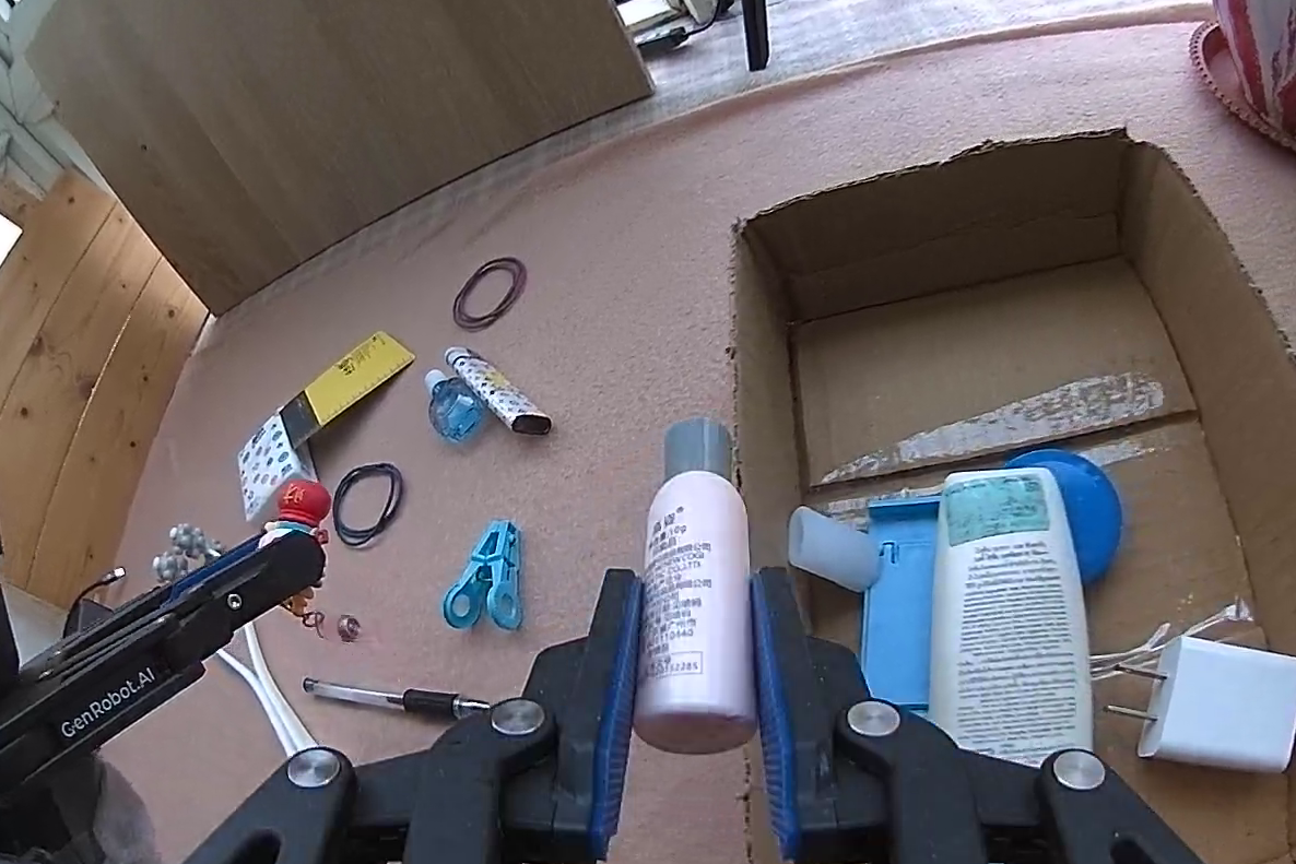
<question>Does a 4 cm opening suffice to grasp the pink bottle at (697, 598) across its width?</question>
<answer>Yes</answer>
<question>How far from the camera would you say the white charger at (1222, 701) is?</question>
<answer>12.9 cm</answer>
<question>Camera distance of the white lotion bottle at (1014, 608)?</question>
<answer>16.2 cm</answer>
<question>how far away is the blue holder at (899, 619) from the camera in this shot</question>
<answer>20.0 cm</answer>
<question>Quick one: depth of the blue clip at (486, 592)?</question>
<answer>28.1 cm</answer>
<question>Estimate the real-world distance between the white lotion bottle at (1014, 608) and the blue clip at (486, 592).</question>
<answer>21.5 cm</answer>
